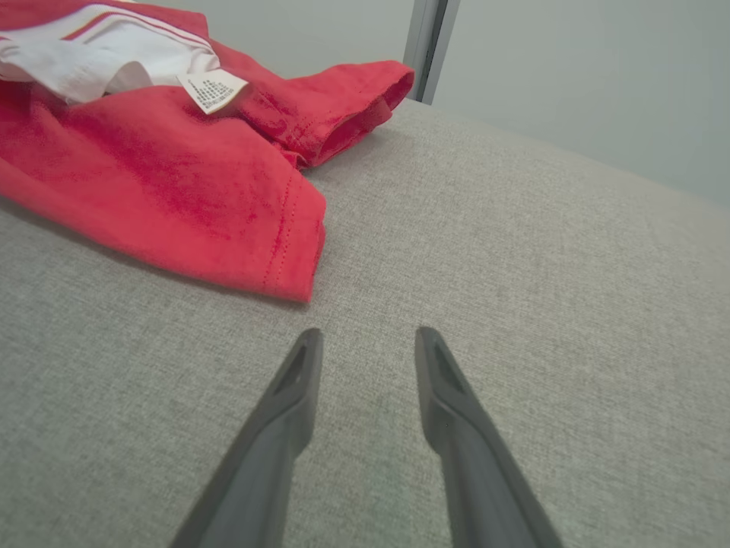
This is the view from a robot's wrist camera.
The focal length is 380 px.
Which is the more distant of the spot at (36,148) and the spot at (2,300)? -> the spot at (36,148)
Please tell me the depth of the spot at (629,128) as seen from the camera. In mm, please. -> 588 mm
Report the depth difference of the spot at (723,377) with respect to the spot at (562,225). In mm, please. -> -66 mm
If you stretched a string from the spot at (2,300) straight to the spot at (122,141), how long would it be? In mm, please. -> 86 mm
